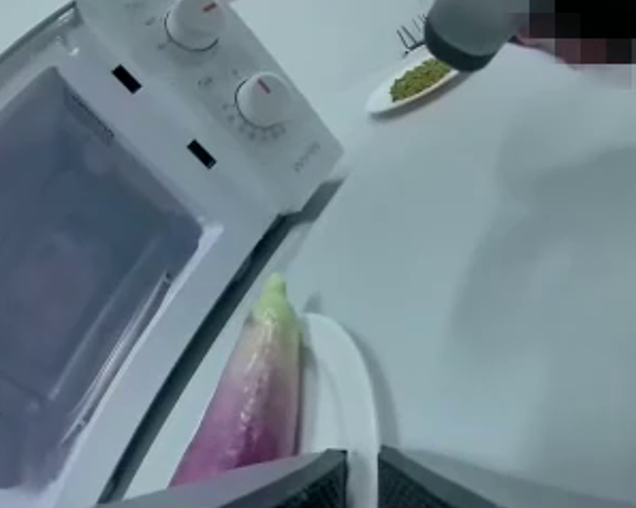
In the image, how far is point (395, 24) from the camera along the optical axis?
2.31 m

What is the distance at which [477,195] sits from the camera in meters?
0.17

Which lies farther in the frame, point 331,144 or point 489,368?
point 331,144

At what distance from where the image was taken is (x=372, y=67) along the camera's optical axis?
2129 mm

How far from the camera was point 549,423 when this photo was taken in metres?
0.08

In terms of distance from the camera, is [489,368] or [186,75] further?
[186,75]

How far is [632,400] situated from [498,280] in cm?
7.3

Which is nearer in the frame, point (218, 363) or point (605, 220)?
point (605, 220)

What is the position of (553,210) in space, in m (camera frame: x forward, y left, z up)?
(0.130, -0.111, 0.024)

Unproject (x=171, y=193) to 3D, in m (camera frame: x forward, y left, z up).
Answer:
(0.262, 0.121, 0.051)

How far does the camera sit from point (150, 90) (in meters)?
0.22

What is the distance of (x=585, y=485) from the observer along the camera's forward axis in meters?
0.06

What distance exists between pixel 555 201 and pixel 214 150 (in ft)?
0.78

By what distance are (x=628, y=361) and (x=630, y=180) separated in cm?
9.1

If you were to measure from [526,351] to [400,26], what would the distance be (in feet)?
9.83

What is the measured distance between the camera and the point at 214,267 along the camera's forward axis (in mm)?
262

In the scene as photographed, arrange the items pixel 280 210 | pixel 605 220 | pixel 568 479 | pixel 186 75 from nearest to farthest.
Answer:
pixel 568 479 < pixel 605 220 < pixel 186 75 < pixel 280 210

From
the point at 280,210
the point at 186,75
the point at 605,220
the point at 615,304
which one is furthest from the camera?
the point at 280,210

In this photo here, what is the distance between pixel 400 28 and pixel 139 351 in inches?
116.54

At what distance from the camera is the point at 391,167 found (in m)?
0.26

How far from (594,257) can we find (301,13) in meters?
2.21

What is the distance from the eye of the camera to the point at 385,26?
2.22 metres

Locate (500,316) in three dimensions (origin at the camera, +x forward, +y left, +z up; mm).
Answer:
(116, -74, -25)
